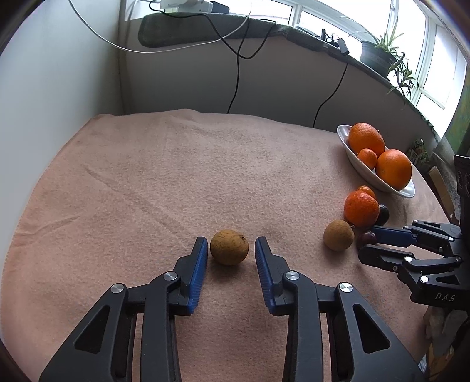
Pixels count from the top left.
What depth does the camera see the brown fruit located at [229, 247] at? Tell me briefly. That's 4.3 inches.
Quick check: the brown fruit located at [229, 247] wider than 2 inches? No
